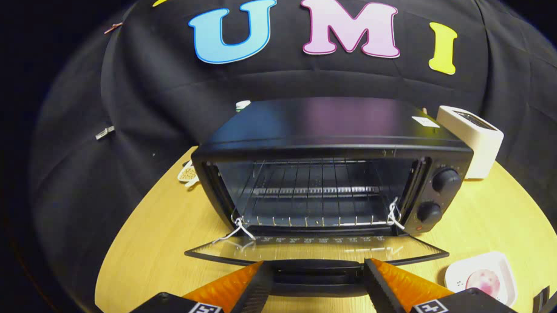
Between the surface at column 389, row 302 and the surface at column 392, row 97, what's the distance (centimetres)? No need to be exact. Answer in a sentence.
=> Taking depth into account, the surface at column 389, row 302 and the surface at column 392, row 97 are 77 centimetres apart.
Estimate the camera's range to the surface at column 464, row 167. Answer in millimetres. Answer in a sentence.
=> The z-distance from the camera to the surface at column 464, row 167 is 161 millimetres.
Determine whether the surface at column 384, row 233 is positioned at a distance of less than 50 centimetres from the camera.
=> yes
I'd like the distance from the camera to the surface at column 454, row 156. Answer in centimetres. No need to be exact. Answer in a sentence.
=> The distance from the camera to the surface at column 454, row 156 is 16 centimetres.
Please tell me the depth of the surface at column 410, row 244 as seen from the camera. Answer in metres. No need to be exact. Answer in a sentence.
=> Measured from the camera, the surface at column 410, row 244 is 0.24 metres away.
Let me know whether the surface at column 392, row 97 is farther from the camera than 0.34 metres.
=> yes
